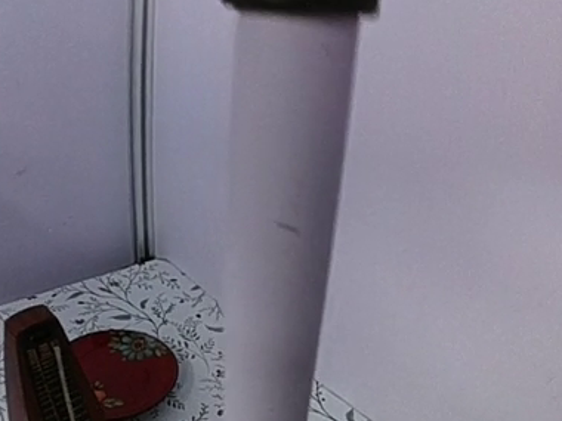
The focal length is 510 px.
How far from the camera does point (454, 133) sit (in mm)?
384

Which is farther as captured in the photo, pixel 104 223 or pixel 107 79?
pixel 104 223

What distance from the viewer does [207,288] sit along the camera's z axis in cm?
74.6

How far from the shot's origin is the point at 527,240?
0.352 meters

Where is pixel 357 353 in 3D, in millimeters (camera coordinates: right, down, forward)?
(82, 154, 524)

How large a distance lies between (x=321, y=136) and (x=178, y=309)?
66.7 centimetres

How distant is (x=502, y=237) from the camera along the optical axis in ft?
1.208

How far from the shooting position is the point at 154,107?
758mm

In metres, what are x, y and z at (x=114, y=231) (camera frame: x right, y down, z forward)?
(-0.285, 0.034, 0.831)

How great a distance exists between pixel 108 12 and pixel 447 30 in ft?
1.729

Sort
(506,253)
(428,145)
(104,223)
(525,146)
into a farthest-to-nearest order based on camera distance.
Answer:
1. (104,223)
2. (428,145)
3. (506,253)
4. (525,146)

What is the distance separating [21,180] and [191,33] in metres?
0.335

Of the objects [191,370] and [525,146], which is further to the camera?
[191,370]

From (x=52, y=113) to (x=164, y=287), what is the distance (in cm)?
31.5

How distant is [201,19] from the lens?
0.616m

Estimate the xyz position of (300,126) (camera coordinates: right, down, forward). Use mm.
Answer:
(3, -12, 72)

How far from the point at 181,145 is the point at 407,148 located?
390 millimetres

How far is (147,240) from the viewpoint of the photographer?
0.853m

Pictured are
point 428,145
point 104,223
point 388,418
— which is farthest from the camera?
point 104,223

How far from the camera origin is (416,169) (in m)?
0.420

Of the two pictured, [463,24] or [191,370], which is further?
[191,370]

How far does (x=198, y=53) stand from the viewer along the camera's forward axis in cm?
63.7
